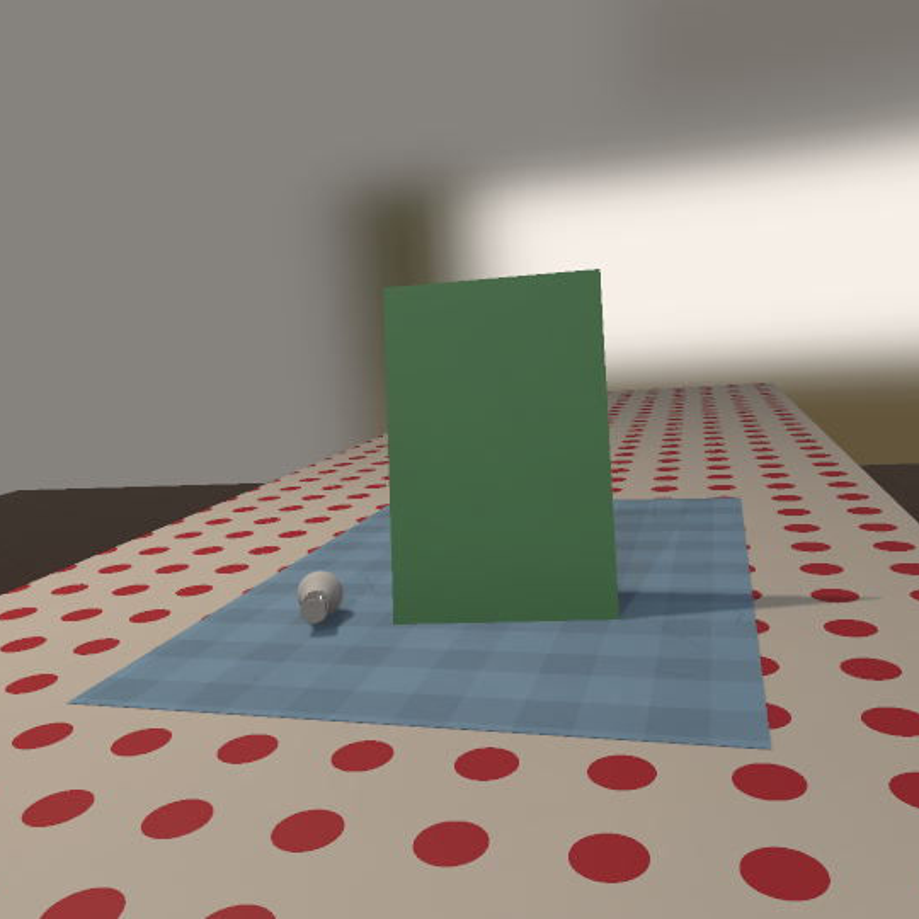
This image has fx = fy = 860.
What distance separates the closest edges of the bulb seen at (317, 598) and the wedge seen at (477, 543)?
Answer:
Approx. 27 millimetres.
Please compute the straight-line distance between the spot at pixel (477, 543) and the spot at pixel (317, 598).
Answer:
Approx. 75 millimetres.
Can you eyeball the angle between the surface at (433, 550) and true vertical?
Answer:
Approx. 14°.
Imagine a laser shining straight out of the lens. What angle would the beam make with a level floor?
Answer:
Approx. 9°.
